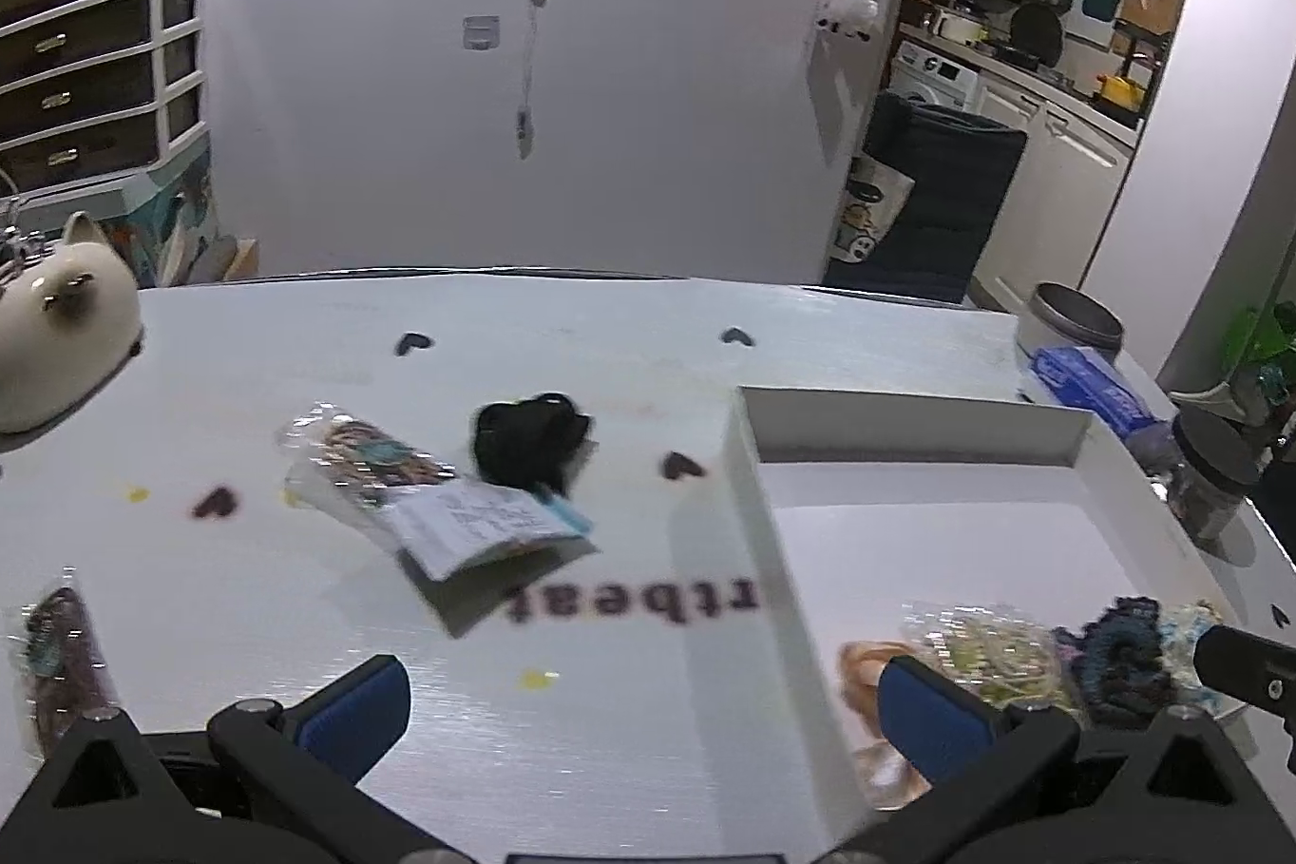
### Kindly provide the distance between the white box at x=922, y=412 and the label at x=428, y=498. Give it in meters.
0.332 m.

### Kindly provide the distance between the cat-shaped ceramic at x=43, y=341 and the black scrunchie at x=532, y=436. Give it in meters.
0.379 m.

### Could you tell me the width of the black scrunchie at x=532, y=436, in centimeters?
6.4 cm.

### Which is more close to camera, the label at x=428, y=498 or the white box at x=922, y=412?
The label.

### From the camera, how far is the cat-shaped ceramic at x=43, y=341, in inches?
14.3 in.

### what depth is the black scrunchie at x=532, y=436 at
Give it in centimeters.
39.4 cm.

